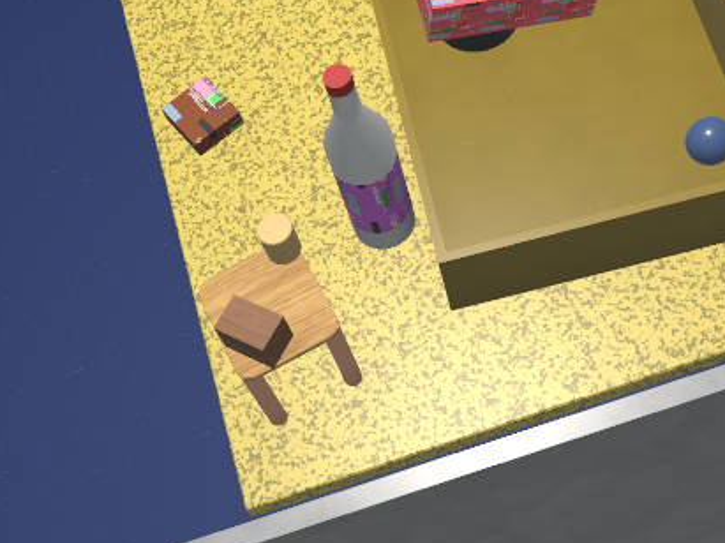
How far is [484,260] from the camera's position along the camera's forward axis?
53.17 inches

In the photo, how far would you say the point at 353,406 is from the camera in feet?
4.622

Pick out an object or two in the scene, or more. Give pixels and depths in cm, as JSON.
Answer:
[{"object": "ball", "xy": [710, 140], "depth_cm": 142.2}, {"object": "block", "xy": [253, 330], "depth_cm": 125.8}]

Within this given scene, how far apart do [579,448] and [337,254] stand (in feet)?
1.756

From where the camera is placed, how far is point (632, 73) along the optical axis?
154.5cm

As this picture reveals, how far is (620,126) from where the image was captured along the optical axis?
4.964 feet

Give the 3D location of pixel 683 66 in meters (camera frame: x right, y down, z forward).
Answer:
(0.393, -0.252, 1.536)

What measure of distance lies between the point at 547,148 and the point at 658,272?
210 millimetres

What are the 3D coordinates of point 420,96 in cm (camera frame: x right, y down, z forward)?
(7.4, -22.4, 158.6)

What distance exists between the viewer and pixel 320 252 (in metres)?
1.509

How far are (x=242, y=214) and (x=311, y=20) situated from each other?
307mm

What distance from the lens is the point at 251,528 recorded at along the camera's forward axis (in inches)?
40.54

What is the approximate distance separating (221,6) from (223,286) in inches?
21.33

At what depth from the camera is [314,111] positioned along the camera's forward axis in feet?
5.275

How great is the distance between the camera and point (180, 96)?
1624mm
